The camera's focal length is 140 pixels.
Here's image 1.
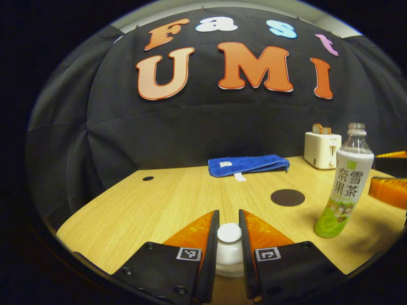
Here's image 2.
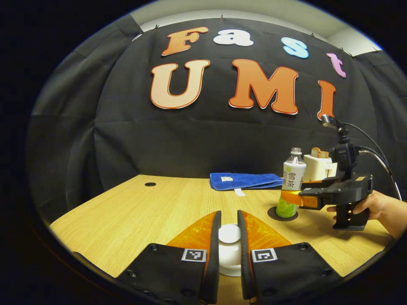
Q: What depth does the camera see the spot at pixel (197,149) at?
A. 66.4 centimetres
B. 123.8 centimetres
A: A.
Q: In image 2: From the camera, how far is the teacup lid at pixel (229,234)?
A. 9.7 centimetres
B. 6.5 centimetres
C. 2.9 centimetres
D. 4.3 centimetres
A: A.
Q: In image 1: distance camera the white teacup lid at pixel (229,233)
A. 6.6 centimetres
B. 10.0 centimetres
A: B.
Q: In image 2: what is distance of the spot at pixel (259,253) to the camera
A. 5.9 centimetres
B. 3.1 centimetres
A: A.
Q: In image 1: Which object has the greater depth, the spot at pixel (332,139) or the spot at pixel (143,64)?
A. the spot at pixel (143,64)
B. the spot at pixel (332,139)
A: A.
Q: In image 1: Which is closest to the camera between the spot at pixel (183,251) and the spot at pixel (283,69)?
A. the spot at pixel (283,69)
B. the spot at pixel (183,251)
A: B.
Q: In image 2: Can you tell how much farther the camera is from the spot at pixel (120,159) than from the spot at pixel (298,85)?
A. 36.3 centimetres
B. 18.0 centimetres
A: B.
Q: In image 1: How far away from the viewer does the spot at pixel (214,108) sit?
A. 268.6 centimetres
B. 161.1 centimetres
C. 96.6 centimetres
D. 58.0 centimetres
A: D.
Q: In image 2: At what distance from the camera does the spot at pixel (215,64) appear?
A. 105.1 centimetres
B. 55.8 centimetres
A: B.
